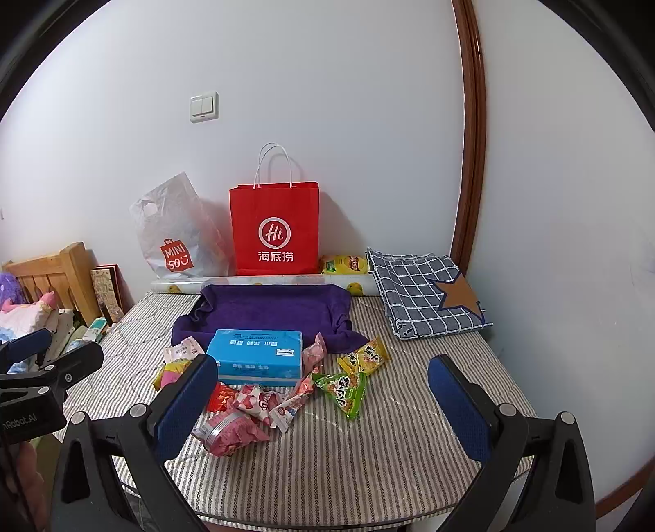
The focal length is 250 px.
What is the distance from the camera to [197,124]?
0.562 metres

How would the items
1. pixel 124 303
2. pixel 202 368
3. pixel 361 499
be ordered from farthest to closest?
pixel 124 303
pixel 361 499
pixel 202 368

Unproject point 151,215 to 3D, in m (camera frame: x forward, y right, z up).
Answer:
(0.525, -0.447, 0.179)

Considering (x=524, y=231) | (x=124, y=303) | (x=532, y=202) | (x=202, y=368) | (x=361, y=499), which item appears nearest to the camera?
(x=202, y=368)

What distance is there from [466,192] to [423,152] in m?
0.182

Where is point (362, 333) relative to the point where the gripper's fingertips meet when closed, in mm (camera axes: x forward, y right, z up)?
(390, 81, -67)

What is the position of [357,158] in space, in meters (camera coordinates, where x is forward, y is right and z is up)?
(0.644, 0.095, 0.354)

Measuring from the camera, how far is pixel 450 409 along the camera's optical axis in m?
0.083

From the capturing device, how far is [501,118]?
44.4 cm

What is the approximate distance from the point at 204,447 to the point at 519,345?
667mm

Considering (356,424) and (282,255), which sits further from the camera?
(282,255)

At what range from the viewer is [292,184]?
0.646m

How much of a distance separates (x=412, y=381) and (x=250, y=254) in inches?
19.94

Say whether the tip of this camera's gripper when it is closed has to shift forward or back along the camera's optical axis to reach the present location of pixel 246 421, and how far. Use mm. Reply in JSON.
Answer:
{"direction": "forward", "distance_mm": 143}

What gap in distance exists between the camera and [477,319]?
513 mm

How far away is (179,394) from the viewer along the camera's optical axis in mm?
74

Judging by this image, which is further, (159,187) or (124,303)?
(124,303)

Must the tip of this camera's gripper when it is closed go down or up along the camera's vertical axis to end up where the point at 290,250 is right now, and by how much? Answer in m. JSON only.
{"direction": "up", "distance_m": 0.124}

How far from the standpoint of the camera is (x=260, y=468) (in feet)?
0.819

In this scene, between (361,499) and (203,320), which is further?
(203,320)

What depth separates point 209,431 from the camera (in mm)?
244

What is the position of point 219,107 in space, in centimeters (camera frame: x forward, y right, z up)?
(54.6, -29.8, 50.7)

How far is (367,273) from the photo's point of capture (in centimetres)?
72.0

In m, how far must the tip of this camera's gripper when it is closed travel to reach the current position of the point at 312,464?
0.236

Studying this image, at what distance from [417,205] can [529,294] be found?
426 mm

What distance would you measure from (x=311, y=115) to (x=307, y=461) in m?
0.759

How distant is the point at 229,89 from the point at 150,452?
799mm
